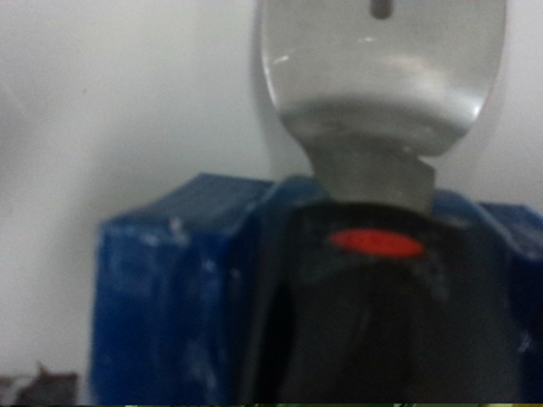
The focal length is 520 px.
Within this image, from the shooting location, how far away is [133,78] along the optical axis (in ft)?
0.371

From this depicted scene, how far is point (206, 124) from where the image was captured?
0.110 meters

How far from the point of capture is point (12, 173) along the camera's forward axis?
0.359 ft

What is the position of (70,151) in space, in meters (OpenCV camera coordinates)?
(-0.044, -0.011, 0.109)

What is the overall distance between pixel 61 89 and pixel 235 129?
40 mm

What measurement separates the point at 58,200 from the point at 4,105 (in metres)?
0.028

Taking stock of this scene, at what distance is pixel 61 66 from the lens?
0.116m

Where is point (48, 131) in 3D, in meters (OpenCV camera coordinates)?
(-0.049, -0.015, 0.112)

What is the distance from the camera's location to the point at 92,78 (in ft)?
0.375

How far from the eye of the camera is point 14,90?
4.58 inches

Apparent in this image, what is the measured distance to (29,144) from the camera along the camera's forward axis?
0.365ft

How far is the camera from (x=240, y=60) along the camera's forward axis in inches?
4.47

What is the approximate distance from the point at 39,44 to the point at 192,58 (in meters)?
0.037

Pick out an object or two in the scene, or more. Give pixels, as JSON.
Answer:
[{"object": "blue block", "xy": [170, 289]}]

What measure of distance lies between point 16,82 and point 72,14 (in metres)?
0.020
